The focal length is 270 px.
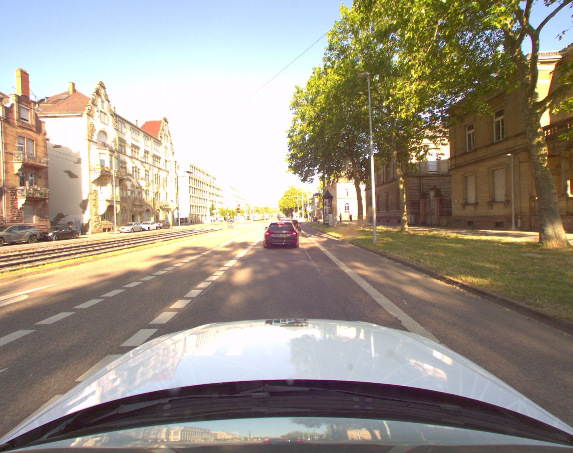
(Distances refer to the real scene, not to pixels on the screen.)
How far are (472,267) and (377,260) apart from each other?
308 cm

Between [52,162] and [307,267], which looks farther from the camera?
[52,162]

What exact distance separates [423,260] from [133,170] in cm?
5059

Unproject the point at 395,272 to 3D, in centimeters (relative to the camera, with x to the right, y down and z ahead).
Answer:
(296, 124, 730)

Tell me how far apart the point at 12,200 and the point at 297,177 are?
2852cm

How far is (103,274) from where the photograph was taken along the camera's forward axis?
7525mm

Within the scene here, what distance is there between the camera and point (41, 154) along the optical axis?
2840 centimetres

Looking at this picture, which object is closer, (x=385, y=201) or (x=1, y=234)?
(x=1, y=234)

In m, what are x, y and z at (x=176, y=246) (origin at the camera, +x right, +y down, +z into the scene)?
(-6.28, 1.10, 15.03)

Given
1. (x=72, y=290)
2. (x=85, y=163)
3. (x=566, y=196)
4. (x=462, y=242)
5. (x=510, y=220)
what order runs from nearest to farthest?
(x=72, y=290) < (x=462, y=242) < (x=566, y=196) < (x=510, y=220) < (x=85, y=163)

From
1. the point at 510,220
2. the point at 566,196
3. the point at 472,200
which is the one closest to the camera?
the point at 566,196

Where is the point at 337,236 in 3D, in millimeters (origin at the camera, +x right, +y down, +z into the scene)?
(3812, 701, 20137)

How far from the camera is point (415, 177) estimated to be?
29046 millimetres

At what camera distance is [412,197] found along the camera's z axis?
95.7ft

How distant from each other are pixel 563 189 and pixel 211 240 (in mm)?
20175

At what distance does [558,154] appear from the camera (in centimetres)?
1341

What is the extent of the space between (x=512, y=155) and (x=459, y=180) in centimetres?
527

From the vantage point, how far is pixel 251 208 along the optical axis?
5779cm

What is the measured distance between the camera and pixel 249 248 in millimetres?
13933

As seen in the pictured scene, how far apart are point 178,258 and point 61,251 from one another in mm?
9398

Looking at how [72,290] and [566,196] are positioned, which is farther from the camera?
[566,196]

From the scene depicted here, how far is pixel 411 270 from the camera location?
7.59 m

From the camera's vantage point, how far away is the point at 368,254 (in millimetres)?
10896
